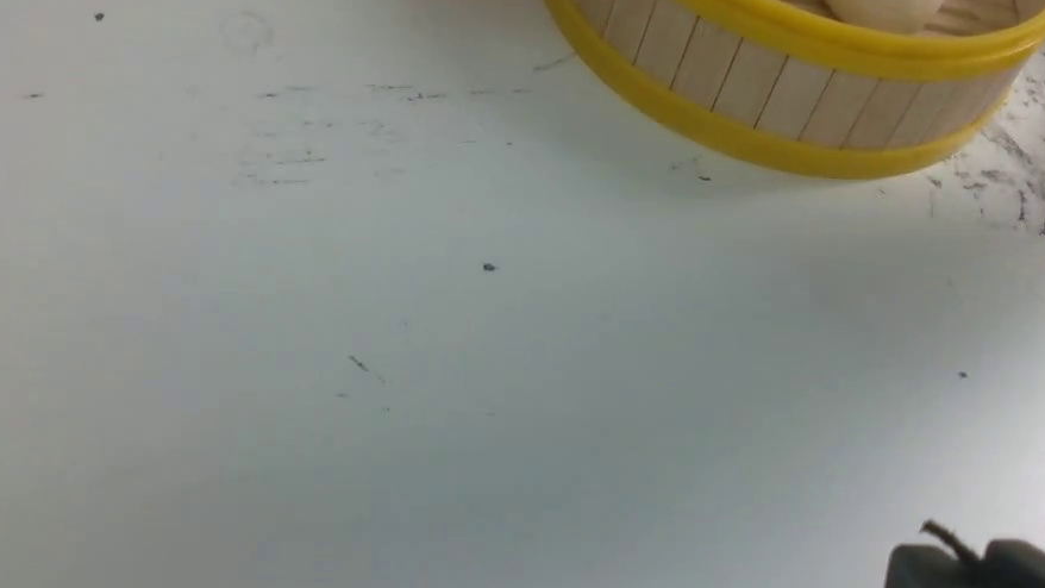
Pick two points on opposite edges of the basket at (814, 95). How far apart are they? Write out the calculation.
Physical span ≈ 18.2 cm
Edges: (573, 45), (1038, 45)
Span in the image = 1038 − 573 = 465 px
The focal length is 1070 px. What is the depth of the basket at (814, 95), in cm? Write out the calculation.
Depth = focal length × physical span / span in the image = 1070 × 18.2 / 465 = 41.9 cm
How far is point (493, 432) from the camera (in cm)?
33.7
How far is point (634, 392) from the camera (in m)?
0.357
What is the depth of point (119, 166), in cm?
36.7
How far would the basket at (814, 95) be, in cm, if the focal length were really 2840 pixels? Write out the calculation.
Depth = focal length × physical span / span in the image = 2840 × 18.2 / 465 = 111.2 cm
